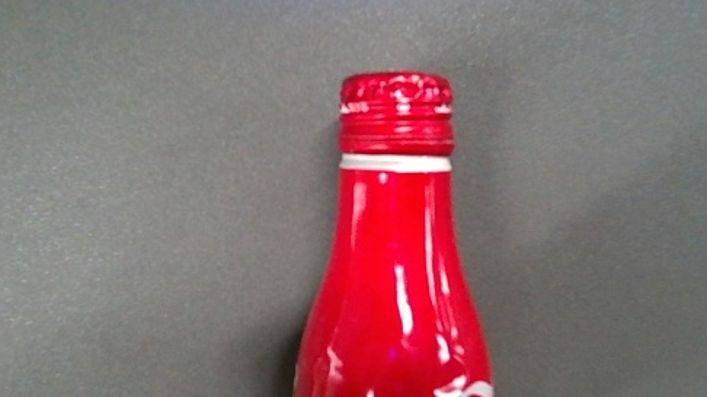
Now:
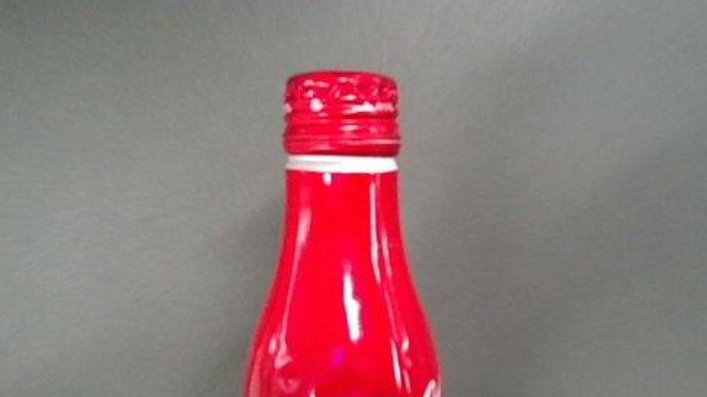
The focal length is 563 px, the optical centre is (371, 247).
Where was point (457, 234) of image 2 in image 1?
[543, 200]
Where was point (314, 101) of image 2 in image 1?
moved
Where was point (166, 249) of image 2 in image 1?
[117, 242]
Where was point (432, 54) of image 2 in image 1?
out of view
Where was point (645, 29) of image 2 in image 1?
out of view
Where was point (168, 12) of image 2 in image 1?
out of view
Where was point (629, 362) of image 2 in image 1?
out of view
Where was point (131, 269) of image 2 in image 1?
[70, 274]
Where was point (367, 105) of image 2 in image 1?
moved
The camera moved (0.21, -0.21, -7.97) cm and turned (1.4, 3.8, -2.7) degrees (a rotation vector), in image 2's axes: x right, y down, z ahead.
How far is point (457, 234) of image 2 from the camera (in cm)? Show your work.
In image 1: (543, 200)
Lens distortion: small
Corrected for the turn = (543, 200) rotated by (-1.4, -3.8, 2.7) degrees = (504, 222)
Disparity in x = 504 - 457 = 47 px
Pixels from centre = 504 - 371 = 133 px
Depth = (focal length × move right - pixels from centre × move ahead) / disparity = (563 × 0.21 - 133 × (-7.97)) / 47 = (118.23 - (-1060.01)) / 47 = 1178.24 / 47 = 25.1 cm
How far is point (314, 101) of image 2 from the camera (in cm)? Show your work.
In image 1: it moved, so can't triangulate
Depth by eye ≈ 12.1 cm
